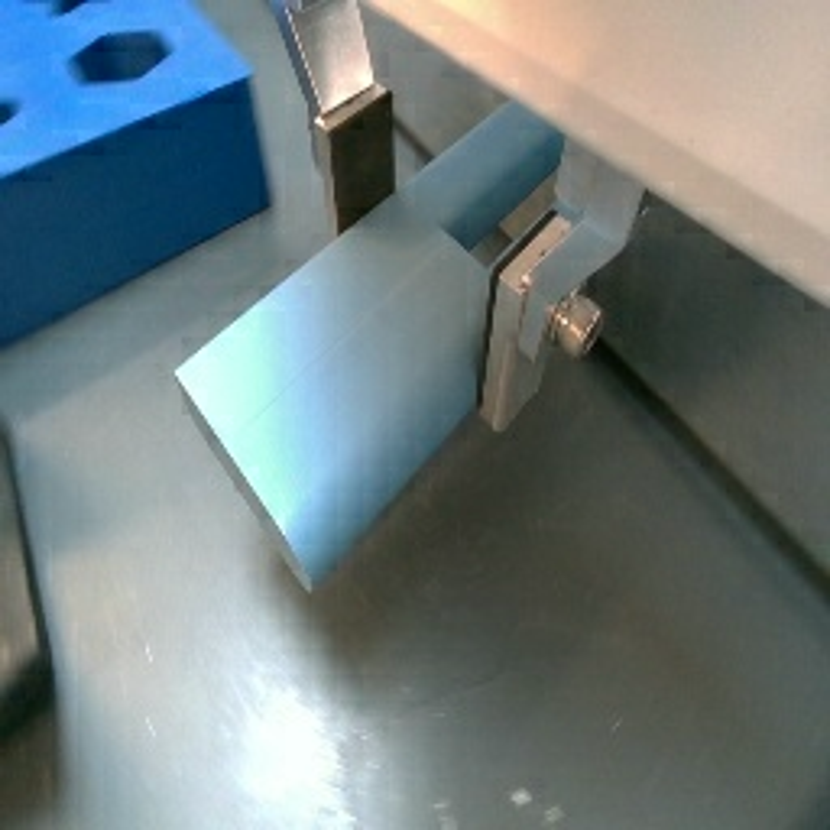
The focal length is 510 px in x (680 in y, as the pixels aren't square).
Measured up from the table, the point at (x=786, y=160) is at 12.1 centimeters.
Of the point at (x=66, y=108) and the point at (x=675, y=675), the point at (x=66, y=108) is higher.
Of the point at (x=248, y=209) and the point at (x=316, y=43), the point at (x=248, y=209) is lower.
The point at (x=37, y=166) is 4.8 centimeters above the table.
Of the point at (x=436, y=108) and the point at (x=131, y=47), the point at (x=436, y=108) is lower.
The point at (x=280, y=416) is 5.4 centimeters above the table.
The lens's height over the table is 15.1 centimeters.
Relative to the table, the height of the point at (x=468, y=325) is 5.5 centimeters.
